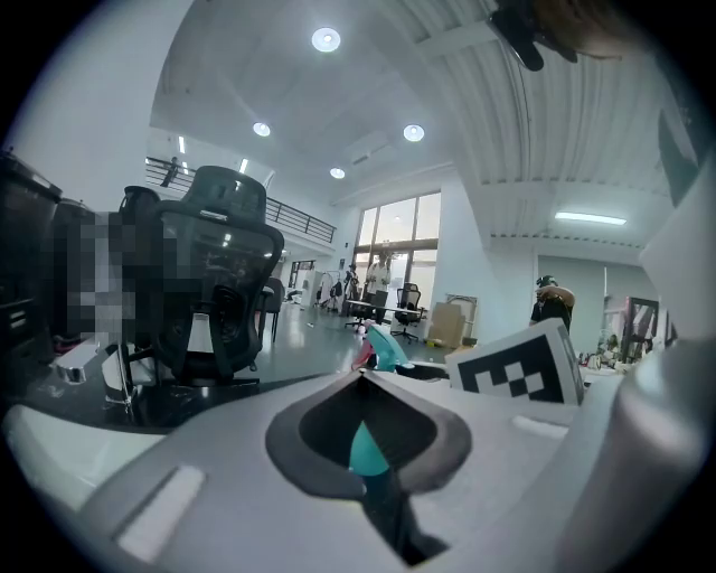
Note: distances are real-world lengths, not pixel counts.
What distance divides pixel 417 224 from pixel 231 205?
16.244ft

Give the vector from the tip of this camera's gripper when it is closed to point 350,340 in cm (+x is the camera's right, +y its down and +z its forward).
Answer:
(-15.9, 86.9, 271.3)

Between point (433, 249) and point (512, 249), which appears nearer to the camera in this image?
point (512, 249)

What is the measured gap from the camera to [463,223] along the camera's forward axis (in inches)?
142.81

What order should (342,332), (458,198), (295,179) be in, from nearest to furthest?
(342,332)
(458,198)
(295,179)

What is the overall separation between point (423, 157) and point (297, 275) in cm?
592.7

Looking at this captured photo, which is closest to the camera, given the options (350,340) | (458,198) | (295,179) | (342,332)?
(350,340)

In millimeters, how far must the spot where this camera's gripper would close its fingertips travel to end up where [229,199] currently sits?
653

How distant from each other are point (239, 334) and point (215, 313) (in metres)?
0.139

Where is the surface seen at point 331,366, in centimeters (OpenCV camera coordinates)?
(-29.3, 83.7, 167.3)

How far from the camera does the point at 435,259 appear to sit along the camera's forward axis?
13.781ft

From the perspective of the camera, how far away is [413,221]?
4737mm

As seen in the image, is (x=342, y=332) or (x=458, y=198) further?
(x=458, y=198)

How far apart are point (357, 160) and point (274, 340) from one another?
16.053ft

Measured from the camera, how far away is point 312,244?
19.371 ft

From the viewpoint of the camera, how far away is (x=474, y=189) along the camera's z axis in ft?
5.748

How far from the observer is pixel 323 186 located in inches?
228.08

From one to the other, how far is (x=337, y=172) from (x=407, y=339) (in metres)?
5.507

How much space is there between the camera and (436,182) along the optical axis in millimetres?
4143

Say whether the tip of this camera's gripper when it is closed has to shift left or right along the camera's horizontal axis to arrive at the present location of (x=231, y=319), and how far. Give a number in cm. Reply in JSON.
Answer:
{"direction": "left", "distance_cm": 53.9}

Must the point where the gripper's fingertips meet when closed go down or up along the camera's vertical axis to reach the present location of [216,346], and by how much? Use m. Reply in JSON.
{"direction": "down", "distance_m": 0.176}

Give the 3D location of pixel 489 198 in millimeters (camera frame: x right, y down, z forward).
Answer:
(1954, -1337, 1998)

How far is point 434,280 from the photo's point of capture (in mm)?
3995

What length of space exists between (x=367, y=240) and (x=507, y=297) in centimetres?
454.4

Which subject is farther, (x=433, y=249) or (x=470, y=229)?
(x=433, y=249)

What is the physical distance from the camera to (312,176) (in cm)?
534.3

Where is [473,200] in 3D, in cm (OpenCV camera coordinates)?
(160.7, -121.8, 195.8)
